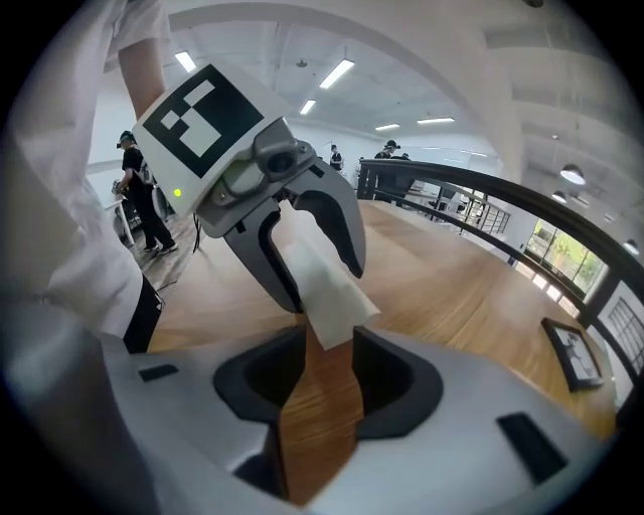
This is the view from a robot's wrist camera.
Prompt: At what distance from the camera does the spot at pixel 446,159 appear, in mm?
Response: 3877

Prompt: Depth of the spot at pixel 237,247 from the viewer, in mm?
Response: 120

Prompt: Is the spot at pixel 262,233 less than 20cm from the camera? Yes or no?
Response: yes

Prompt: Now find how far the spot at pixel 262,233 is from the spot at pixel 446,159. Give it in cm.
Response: 640.2

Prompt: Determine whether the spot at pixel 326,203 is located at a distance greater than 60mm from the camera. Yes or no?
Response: yes

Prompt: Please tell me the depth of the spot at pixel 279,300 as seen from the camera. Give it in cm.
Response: 13.0

